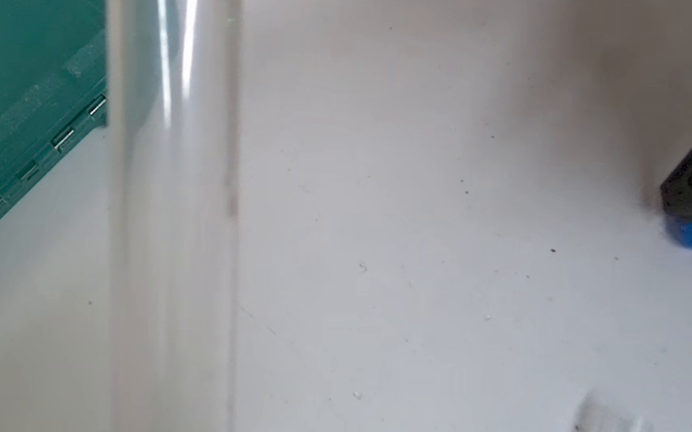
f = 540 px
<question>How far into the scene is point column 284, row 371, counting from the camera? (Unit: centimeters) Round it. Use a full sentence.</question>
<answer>The depth of point column 284, row 371 is 25 centimeters.</answer>
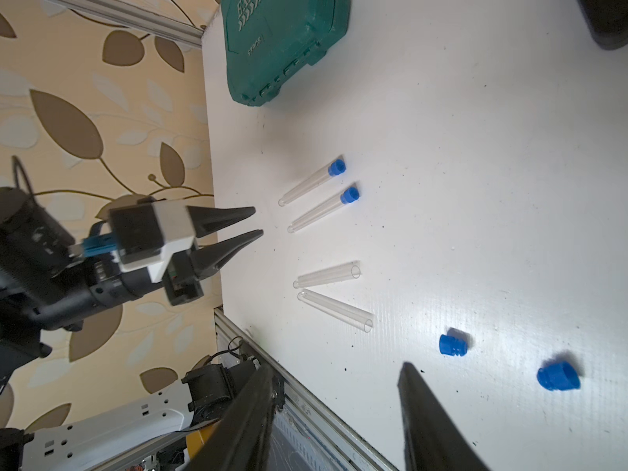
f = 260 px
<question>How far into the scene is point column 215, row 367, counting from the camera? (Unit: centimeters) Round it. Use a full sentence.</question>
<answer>The depth of point column 215, row 367 is 55 centimeters.</answer>
